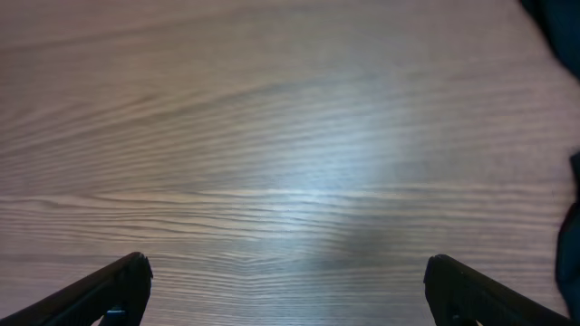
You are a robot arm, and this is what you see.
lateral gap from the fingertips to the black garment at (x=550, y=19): Right by 24.7 centimetres.
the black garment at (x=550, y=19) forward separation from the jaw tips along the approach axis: 23.7 centimetres.
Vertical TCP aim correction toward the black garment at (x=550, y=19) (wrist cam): Up.
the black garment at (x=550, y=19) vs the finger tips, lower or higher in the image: Higher.
